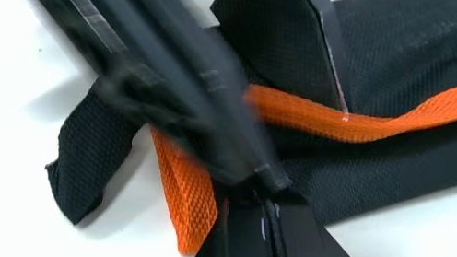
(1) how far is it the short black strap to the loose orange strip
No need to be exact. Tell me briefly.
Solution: roughly 30 mm
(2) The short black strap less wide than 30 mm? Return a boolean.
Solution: True
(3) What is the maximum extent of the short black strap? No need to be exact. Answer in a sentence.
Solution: I'd say 31 mm.
